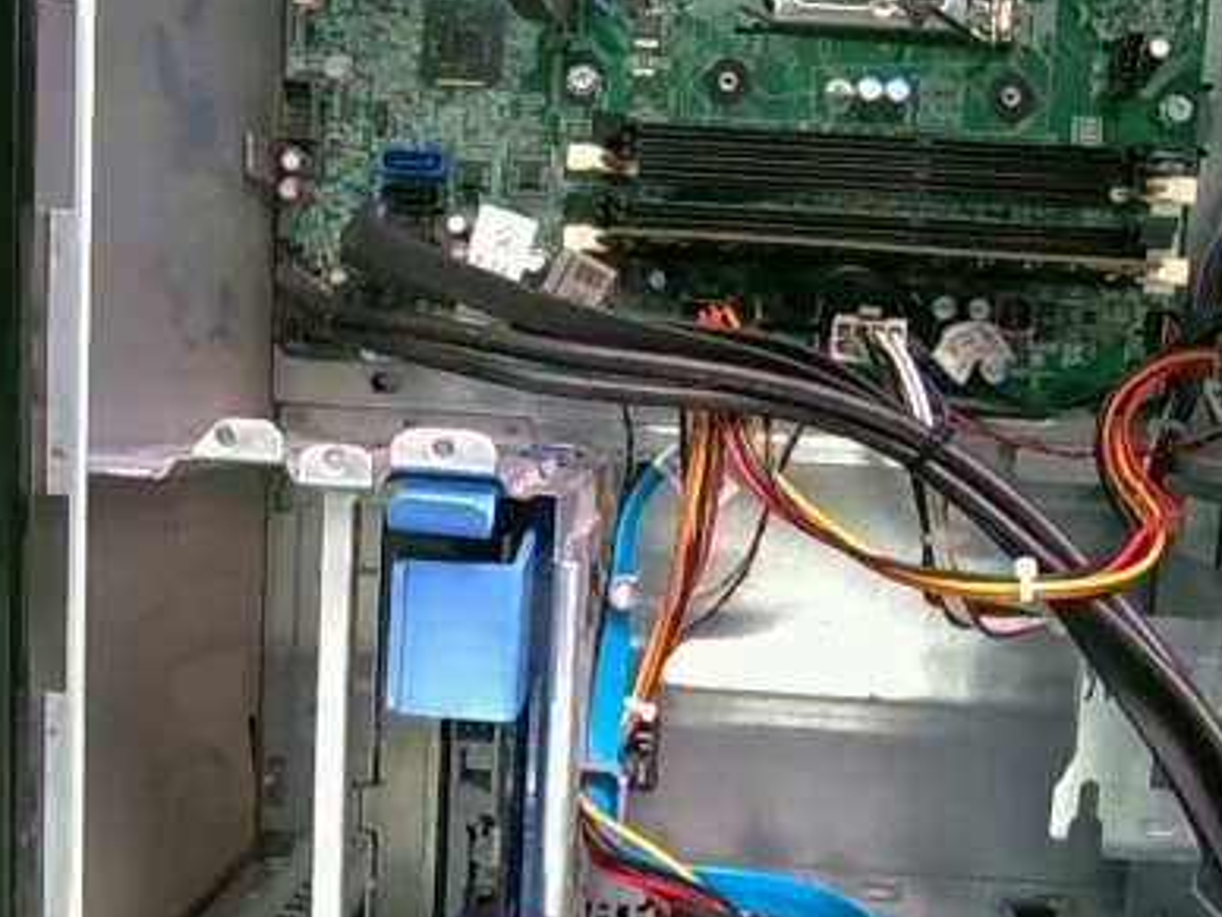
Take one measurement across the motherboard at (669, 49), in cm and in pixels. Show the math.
True size ≈ 24.4 cm
Edge pixels: (287, 32), (1202, 75)
Size in the image = sqrt((1202 - 287)^2 + (75 - 32)^2) = 916 px
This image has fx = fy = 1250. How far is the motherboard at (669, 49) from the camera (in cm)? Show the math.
Distance = focal length * true size / size in the image = 1250 * 24.4 / 916 = 33.3 cm
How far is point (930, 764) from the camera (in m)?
0.362
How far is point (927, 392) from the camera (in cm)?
29.3
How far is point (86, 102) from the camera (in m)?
0.191
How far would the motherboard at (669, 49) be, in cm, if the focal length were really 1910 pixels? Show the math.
Distance = focal length * true size / size in the image = 1910 * 24.4 / 916 = 50.9 cm
